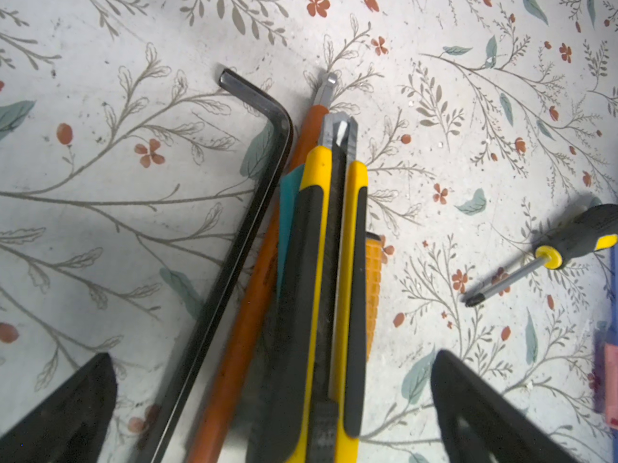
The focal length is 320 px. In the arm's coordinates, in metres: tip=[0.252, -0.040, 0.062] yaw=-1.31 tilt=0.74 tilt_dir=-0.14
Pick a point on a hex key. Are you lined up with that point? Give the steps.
Hex key: pixel (237, 257)
Where the gripper would land if lowered straight down: (231, 336)
Offset right in the image: about 0.003 m
Offset up in the image: about 0.031 m
Image right, in the arm's axes = (cos(yaw), sin(yaw)) = (cos(-1.31), sin(-1.31)) = (0.258, -0.966)
Image up, in the arm's axes = (-sin(yaw), cos(yaw)) = (0.966, 0.258)
Move = offset right * image right + offset up * image up = 0.003 * (0.258, -0.966) + 0.031 * (0.966, 0.258) = (0.031, 0.005) m
New position = tip + move = (0.252, -0.040) + (0.031, 0.005) = (0.283, -0.035) m
Length of the move = sqrt(0.031^2 + 0.005^2) = 0.031 m
Lined up (within 0.02 m)? 0.031 >= 0.02, so no
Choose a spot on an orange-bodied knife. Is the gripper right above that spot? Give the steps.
Orange-bodied knife: pixel (249, 322)
Where the gripper would land if lowered straight down: (231, 336)
Offset right in the image: about 0.009 m
Offset up in the image: about 0.005 m
Image right, in the arm's axes = (cos(yaw), sin(yaw)) = (cos(-1.31), sin(-1.31)) = (0.258, -0.966)
Image up, in the arm's axes = (-sin(yaw), cos(yaw)) = (0.966, 0.258)
Move = offset right * image right + offset up * image up = 0.009 * (0.258, -0.966) + 0.005 * (0.966, 0.258) = (0.007, -0.007) m
New position = tip + move = (0.252, -0.040) + (0.007, -0.007) = (0.259, -0.047) m
Length of the move = sqrt(0.007^2 + (-0.007)^2) = 0.010 m
Lined up (within 0.02 m)? 0.010 < 0.02, so yes
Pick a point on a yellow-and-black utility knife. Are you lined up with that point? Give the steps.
Yellow-and-black utility knife: pixel (329, 248)
Where the gripper would land if lowered straight down: (231, 336)
Offset right in the image: about 0.033 m
Offset up in the image: about 0.035 m
Image right, in the arm's axes = (cos(yaw), sin(yaw)) = (cos(-1.31), sin(-1.31)) = (0.258, -0.966)
Image up, in the arm's axes = (-sin(yaw), cos(yaw)) = (0.966, 0.258)
Move = offset right * image right + offset up * image up = 0.033 * (0.258, -0.966) + 0.035 * (0.966, 0.258) = (0.042, -0.023) m
New position = tip + move = (0.252, -0.040) + (0.042, -0.023) = (0.294, -0.063) m
Length of the move = sqrt(0.042^2 + (-0.023)^2) = 0.048 m
Lined up (within 0.02 m)? 0.048 >= 0.02, so no
